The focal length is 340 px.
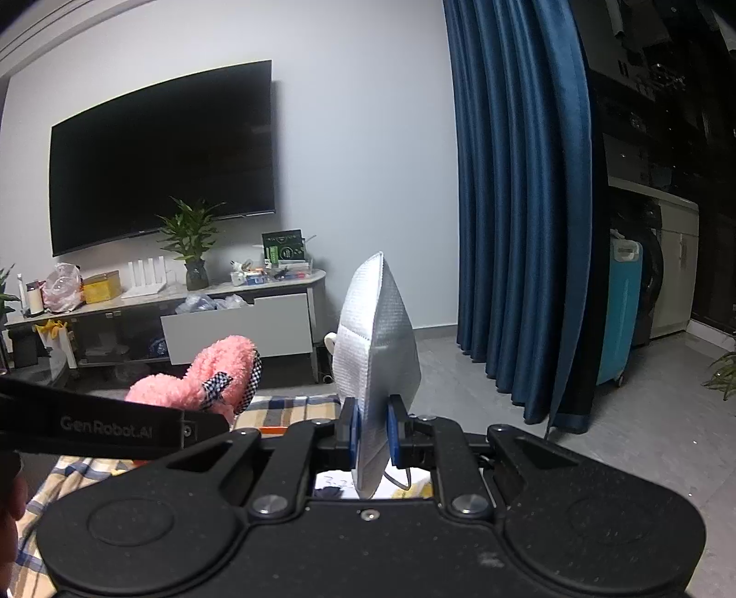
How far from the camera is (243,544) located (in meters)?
0.044

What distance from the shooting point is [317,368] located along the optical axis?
1.366 m

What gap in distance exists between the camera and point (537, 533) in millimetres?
44

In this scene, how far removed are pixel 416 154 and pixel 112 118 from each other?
1.575 metres

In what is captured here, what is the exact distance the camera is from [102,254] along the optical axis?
4.460 feet

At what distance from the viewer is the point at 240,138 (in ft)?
4.301

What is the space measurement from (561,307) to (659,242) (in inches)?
43.14

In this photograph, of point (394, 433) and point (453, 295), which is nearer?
point (394, 433)

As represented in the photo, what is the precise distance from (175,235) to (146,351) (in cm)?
51.5

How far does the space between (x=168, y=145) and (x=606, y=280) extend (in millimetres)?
1797

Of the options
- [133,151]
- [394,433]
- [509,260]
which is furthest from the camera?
[133,151]

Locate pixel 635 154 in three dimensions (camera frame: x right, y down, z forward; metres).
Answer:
(1.696, -1.075, 1.508)

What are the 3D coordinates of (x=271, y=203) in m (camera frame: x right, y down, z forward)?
(-0.442, -0.530, 1.422)

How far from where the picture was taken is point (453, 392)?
126.4 cm

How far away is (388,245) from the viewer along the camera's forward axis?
1.610 m

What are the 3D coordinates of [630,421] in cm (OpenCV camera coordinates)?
(90.7, 34.6, 91.1)

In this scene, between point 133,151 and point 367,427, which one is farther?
point 133,151

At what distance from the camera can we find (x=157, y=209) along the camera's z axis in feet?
4.339

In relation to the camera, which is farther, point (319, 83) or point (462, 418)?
point (319, 83)

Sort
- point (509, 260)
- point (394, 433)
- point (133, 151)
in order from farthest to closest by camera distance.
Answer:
1. point (133, 151)
2. point (509, 260)
3. point (394, 433)

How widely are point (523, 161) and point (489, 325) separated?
70.4cm

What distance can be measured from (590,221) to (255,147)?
1.345 meters

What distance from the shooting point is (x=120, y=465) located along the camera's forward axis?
349 millimetres
